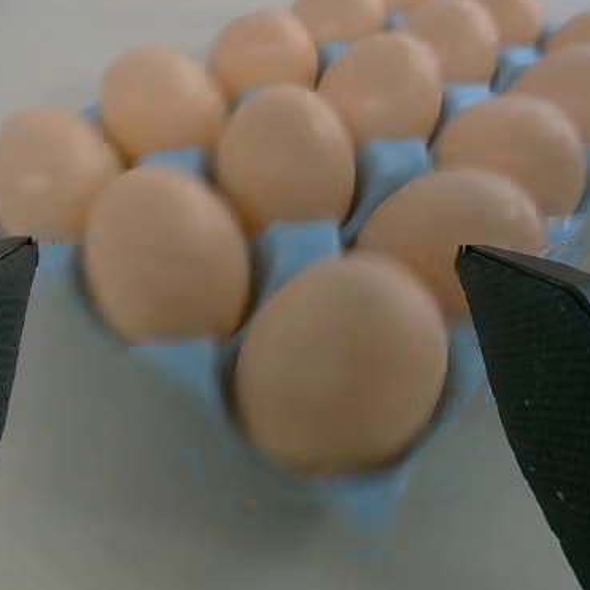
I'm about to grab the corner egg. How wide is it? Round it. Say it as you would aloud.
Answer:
four centimetres
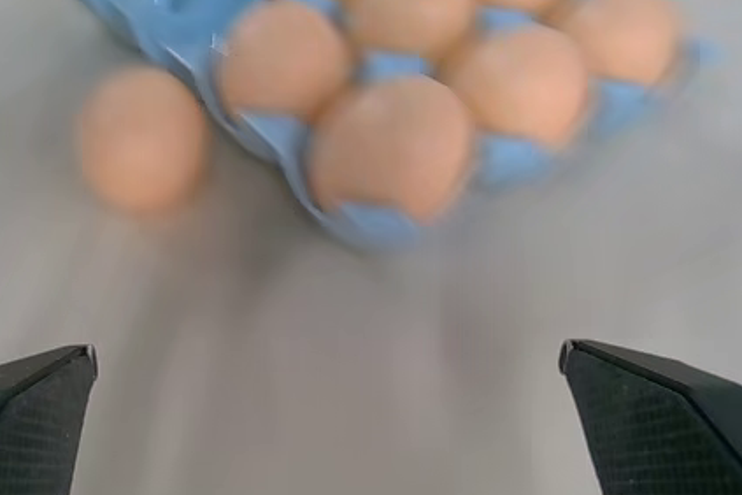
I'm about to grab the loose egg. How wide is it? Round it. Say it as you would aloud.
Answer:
four centimetres
